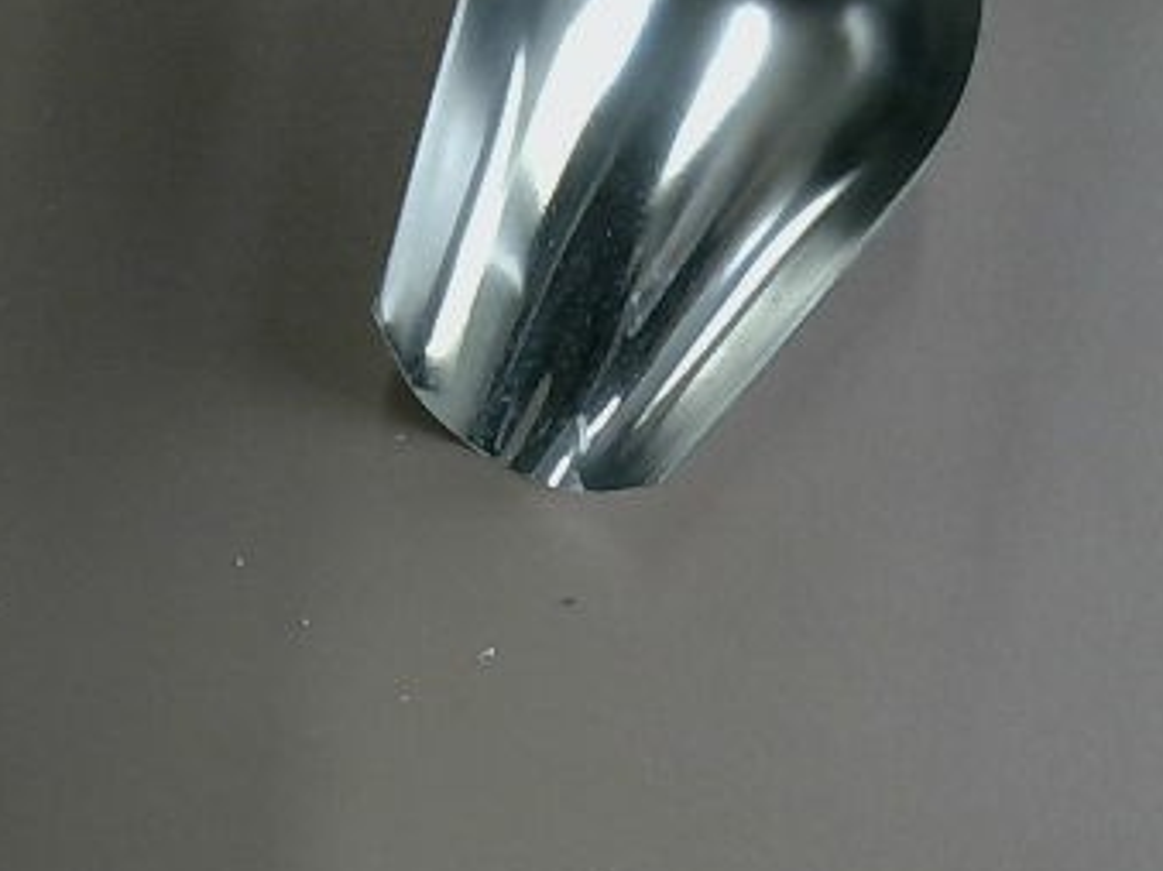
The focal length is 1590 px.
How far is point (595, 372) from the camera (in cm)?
32.4
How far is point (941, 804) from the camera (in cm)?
35.1
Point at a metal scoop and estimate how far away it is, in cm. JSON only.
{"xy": [711, 49], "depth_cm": 31.3}
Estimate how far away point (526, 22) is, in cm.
30.4
